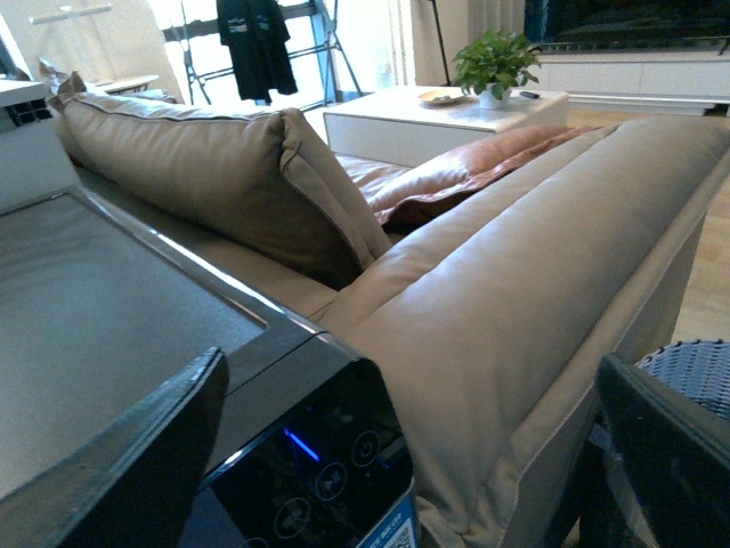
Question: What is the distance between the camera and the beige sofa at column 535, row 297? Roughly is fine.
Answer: The beige sofa at column 535, row 297 sits about 47cm away.

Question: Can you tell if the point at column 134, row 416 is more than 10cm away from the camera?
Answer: Nope.

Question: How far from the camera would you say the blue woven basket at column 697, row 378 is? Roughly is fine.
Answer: 85cm.

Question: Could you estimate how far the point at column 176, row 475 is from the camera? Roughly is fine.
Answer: Maybe 8cm.

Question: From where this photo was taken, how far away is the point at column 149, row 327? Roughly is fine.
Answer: That's 29cm.

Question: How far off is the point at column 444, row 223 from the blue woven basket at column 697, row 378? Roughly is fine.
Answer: ~61cm

